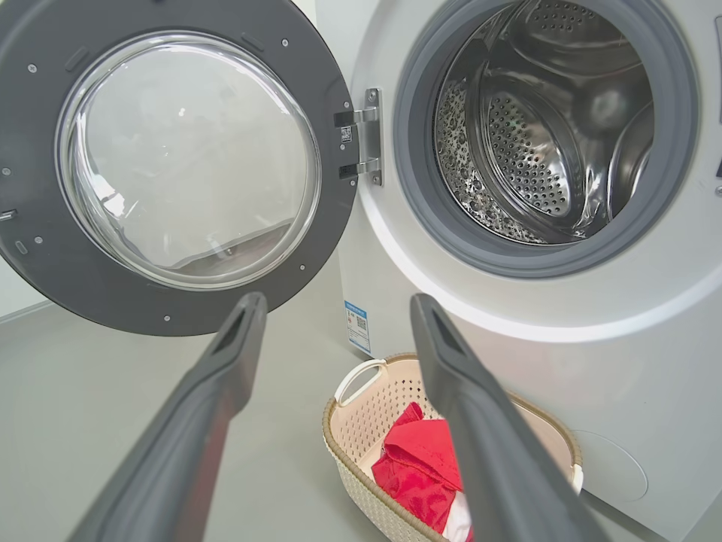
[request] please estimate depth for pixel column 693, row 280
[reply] 0.362 metres.
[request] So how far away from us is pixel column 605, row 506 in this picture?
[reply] 0.511 metres.
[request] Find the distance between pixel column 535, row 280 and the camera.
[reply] 0.481 metres.
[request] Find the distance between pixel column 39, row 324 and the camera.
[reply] 0.975 metres.
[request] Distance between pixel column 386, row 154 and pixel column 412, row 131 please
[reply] 0.053 metres.
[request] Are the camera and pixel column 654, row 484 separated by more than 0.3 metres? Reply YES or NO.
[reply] YES.
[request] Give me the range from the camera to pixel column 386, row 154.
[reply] 0.574 metres.
